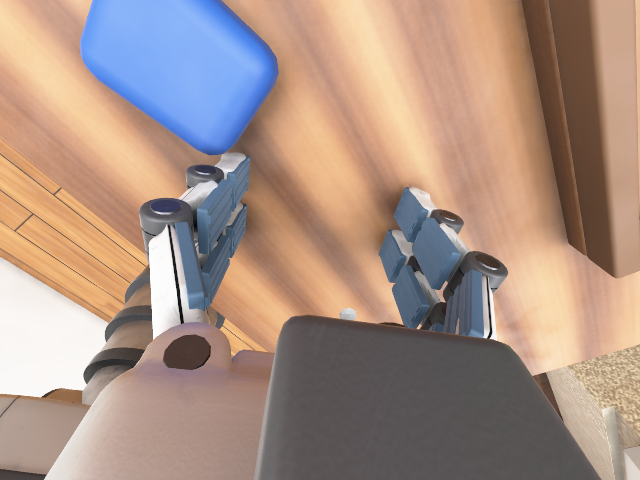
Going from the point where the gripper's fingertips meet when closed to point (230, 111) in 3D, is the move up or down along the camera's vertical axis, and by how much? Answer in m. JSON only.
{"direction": "up", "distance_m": 0.040}

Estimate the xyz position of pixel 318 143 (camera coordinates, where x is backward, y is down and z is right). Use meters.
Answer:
(-0.141, -0.049, -0.001)

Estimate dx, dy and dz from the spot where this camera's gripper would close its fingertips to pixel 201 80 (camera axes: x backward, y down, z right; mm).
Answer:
(50, -48, -43)

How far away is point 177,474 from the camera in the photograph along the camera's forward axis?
0.115ft

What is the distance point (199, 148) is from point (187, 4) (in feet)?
0.152

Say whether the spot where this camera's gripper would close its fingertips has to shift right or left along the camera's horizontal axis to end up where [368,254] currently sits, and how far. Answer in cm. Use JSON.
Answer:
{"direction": "right", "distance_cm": 3.1}

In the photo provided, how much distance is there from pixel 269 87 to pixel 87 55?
62mm

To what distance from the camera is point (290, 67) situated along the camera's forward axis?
0.123m

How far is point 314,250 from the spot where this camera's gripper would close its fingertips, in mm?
33

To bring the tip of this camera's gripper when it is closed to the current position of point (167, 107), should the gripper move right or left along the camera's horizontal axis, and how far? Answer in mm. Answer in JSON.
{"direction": "left", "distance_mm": 58}

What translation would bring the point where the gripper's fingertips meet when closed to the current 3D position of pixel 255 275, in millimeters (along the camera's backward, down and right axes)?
(-40, 34, -45)

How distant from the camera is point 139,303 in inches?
15.63

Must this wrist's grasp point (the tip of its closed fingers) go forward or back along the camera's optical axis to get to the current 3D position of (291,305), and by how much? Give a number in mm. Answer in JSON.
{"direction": "forward", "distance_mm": 56}

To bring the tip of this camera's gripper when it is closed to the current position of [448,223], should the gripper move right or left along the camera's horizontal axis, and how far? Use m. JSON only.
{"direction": "right", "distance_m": 0.056}

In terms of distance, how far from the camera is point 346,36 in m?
0.117

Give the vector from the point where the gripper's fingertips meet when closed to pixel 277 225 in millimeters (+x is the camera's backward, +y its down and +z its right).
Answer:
(-18, 1, -26)

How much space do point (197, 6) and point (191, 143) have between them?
4.5cm

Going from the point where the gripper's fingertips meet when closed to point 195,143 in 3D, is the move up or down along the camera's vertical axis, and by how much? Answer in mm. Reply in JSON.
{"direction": "up", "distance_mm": 30}

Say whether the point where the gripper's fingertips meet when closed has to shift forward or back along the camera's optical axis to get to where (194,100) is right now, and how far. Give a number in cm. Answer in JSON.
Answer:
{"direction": "back", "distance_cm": 4.7}

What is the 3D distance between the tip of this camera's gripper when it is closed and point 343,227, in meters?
0.024
